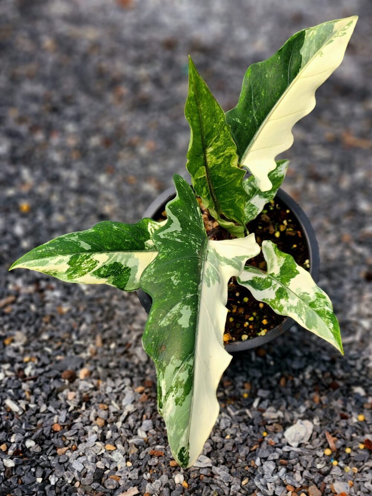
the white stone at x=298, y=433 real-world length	2.5 cm
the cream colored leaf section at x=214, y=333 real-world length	14.3 cm
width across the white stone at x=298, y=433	1.7 cm
